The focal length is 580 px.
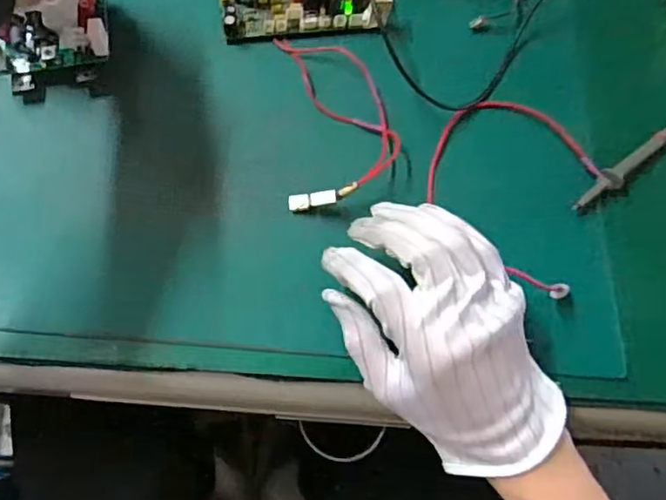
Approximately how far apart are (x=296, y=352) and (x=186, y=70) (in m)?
0.22

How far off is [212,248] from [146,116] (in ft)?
0.37

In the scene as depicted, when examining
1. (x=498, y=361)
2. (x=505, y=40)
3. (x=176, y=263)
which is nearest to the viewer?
(x=498, y=361)

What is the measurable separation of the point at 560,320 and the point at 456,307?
0.12 m

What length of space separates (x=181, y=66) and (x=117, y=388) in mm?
244

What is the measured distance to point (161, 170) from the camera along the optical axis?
0.40 m

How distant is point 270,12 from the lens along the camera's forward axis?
433mm

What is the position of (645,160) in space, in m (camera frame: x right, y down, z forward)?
(0.207, -0.063, 0.456)

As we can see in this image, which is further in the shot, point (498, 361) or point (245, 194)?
point (245, 194)

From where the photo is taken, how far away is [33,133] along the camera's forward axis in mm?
380

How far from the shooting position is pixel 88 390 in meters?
0.40

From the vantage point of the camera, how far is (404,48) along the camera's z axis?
45.7cm

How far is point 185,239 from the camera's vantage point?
0.39 meters

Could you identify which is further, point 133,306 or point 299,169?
point 299,169

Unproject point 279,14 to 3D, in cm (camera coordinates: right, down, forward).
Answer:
(-4.2, -17.9, 43.4)

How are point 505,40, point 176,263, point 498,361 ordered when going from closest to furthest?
point 498,361
point 176,263
point 505,40

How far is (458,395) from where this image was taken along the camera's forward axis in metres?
0.34

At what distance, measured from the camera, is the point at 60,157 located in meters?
0.38

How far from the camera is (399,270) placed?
344mm

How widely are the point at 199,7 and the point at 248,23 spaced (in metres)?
0.04

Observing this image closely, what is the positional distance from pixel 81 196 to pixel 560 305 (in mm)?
328

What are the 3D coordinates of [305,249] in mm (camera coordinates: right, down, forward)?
(-21, -1, 400)
